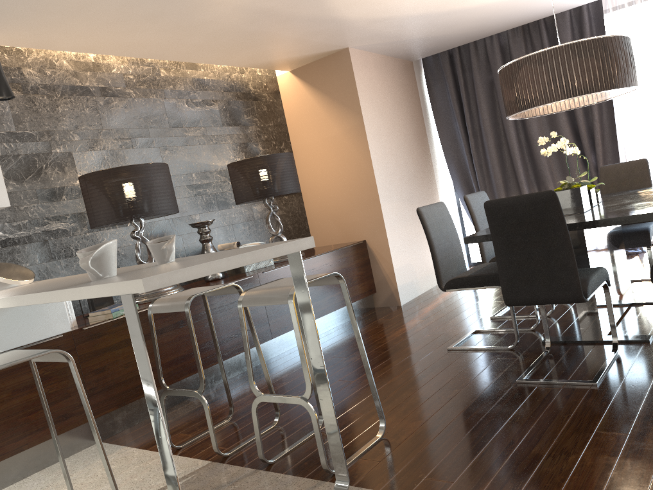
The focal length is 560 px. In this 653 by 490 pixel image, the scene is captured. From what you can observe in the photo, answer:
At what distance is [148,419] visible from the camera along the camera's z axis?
3.72 m

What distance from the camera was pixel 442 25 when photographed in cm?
508

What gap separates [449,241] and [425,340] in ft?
2.53

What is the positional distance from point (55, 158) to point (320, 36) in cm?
225

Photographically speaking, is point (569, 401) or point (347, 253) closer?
point (569, 401)

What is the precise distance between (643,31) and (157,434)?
5784mm

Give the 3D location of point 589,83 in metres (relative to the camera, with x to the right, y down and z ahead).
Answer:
(1.47, -0.90, 3.01)

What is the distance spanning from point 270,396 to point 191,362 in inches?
64.6

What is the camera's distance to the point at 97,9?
350cm

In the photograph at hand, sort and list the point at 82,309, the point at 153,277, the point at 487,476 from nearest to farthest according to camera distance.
the point at 153,277, the point at 487,476, the point at 82,309

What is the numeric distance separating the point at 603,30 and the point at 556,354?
12.6ft

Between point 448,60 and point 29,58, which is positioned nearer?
point 29,58

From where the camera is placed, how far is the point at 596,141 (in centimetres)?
557

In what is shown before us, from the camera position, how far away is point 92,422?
2137mm

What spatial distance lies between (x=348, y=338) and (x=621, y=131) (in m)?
3.64

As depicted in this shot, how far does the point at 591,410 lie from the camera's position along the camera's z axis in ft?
7.73

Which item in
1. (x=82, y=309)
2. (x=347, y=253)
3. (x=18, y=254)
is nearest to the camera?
(x=18, y=254)

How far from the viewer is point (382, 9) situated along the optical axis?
4.35 m

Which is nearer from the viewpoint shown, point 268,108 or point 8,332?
point 8,332

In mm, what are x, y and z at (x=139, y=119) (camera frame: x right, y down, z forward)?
(-1485, -1001, 4693)

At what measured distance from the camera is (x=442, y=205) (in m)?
3.88

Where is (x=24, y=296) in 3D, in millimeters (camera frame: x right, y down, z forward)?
(-1099, 187, 2203)

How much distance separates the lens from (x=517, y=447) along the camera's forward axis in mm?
2201
